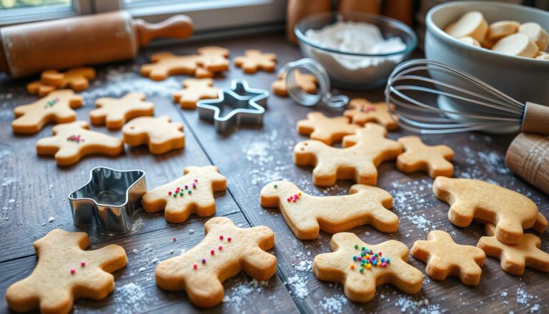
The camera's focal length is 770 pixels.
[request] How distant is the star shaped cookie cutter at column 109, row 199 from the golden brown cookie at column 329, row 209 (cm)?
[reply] 19.3 centimetres
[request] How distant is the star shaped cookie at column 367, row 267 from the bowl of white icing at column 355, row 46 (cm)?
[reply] 35.1 centimetres
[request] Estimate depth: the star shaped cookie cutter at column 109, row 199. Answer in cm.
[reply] 66.8 centimetres
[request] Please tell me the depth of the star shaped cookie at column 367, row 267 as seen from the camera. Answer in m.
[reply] 0.594 metres
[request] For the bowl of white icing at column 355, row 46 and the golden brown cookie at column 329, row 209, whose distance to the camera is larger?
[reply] the bowl of white icing
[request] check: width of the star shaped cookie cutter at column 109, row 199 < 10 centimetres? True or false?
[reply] true
